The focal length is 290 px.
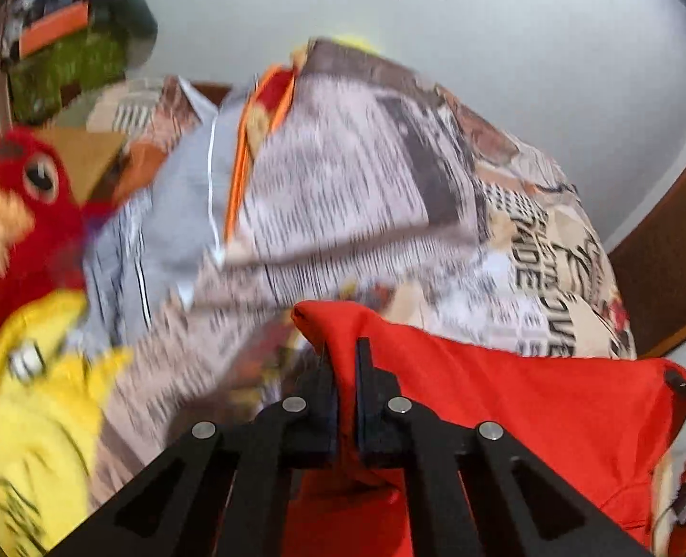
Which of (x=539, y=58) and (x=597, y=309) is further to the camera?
(x=539, y=58)

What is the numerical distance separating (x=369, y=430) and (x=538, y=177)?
565 millimetres

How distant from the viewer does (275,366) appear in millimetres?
219

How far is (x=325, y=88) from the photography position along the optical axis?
0.813 ft

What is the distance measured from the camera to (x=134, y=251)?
0.657 feet

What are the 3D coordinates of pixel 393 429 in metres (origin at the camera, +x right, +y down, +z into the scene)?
(0.013, 0.040, 0.069)

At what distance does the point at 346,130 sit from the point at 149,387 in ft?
0.87

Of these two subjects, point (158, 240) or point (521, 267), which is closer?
point (158, 240)

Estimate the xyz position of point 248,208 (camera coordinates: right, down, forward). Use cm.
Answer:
(-7.9, -5.8, 22.9)

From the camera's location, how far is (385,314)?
0.24 metres

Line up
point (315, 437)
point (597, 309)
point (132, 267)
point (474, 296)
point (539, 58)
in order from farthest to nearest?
point (539, 58)
point (597, 309)
point (474, 296)
point (132, 267)
point (315, 437)

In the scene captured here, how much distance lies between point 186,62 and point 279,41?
410 mm

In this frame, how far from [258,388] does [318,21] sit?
3.746 feet

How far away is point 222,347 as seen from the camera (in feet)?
0.68

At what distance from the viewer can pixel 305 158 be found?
9.26 inches

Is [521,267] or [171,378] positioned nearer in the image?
[171,378]

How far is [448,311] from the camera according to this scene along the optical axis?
9.39 inches

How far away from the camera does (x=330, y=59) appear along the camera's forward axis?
0.860 ft

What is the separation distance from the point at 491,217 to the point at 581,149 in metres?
1.34

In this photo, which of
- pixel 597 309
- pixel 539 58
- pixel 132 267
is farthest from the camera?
pixel 539 58

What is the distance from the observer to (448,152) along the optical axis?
1.044 ft

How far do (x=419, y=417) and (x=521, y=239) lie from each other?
13.95 inches

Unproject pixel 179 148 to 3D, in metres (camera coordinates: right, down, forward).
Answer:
(-0.157, -0.123, 0.228)
